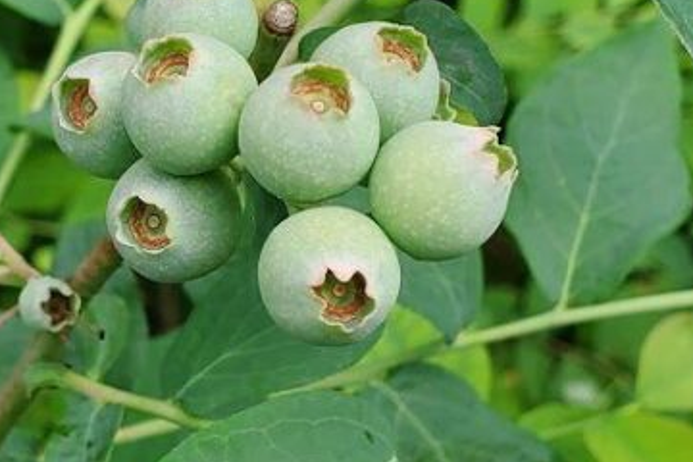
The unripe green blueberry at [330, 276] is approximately 1.2 cm in width.
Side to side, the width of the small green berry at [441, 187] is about 1.3 cm.
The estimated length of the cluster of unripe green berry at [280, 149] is 4.0 cm.
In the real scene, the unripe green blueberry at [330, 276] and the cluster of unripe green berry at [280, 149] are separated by 1.2 cm, point to point.
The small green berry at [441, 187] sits 19.6 cm from the camera.
